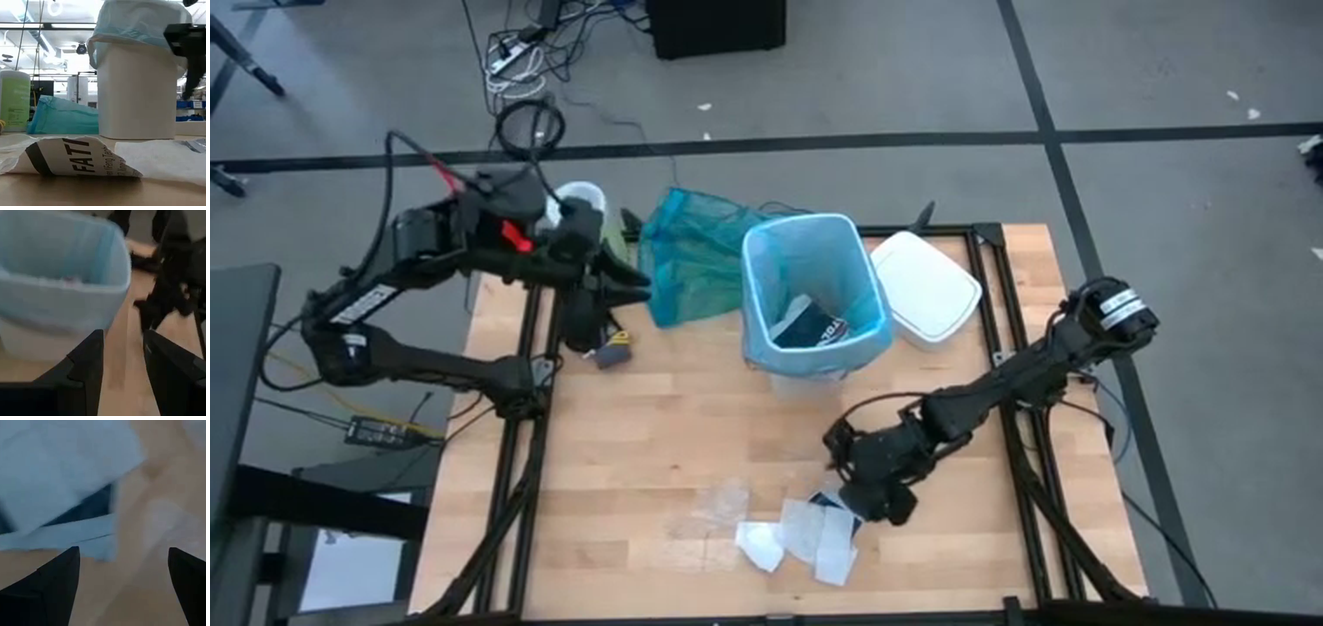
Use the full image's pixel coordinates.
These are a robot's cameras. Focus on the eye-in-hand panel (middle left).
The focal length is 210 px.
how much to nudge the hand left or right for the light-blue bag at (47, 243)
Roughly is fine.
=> Left 125 millimeters.
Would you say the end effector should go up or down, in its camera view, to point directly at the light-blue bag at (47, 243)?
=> Up.
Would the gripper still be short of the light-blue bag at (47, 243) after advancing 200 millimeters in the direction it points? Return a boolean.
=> True
